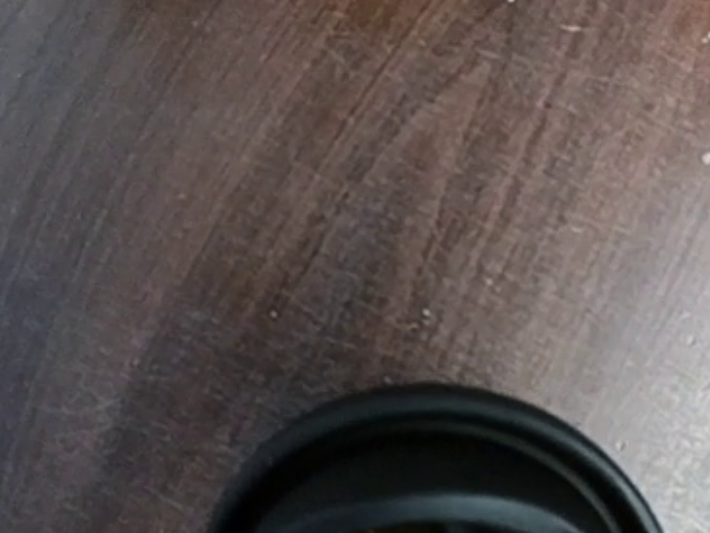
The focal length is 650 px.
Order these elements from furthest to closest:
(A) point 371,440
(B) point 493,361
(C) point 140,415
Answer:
(C) point 140,415 > (B) point 493,361 > (A) point 371,440

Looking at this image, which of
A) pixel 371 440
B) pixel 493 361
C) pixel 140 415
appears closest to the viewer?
pixel 371 440

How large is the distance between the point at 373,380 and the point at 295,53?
0.121 metres

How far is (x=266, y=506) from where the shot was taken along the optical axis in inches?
4.03

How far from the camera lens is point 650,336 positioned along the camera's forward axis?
20.0cm

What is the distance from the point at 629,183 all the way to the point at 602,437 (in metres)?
0.087

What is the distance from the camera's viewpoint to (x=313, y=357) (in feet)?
0.721

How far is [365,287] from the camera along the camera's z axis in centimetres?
21.9

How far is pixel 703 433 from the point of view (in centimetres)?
19.3

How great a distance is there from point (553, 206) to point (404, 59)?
74mm

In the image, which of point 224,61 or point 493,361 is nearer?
point 493,361

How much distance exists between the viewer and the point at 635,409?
198mm

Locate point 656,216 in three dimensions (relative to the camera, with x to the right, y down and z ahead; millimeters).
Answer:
(100, -19, 203)

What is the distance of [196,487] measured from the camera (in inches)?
8.81

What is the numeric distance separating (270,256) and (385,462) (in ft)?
0.455

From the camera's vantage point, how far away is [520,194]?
0.696 feet

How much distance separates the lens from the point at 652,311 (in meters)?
0.200

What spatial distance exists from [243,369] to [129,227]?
7.0 cm

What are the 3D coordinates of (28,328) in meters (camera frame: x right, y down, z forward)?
(-0.133, 0.021, 0.243)

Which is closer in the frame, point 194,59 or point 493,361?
point 493,361

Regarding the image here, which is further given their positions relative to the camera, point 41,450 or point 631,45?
point 41,450

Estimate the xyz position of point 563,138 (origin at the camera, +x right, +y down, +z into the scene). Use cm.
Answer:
(6.9, -4.5, 21.1)

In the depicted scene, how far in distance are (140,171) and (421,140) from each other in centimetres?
10.5
